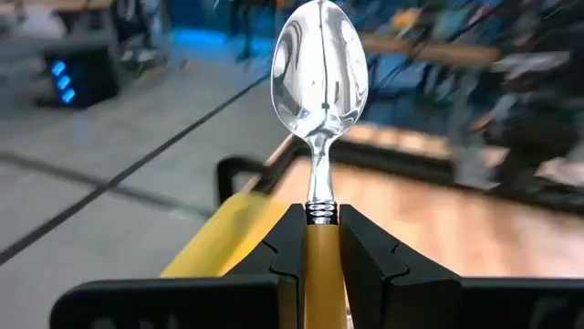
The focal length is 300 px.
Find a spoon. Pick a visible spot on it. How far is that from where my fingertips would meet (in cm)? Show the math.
Where the fingertips would meet: pixel (322, 219), depth ≈ 11.0 cm
Spoon: pixel (319, 64), depth ≈ 11.9 cm
Ahead = object depth - fingertip depth = 11.9 - 11.0 = 0.9 cm
Right of the fingertips ≈ 0.0 cm
Down from the fingertips ≈ -6.0 cm
Total distance = sqrt(ahead^2 + right^2 + down^2) = sqrt(0.9^2 + 0.0^2 + (-6.0)^2) = 6.1 cm
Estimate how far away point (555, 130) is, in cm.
38.9
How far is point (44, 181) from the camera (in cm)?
169.8
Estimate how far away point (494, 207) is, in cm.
42.8
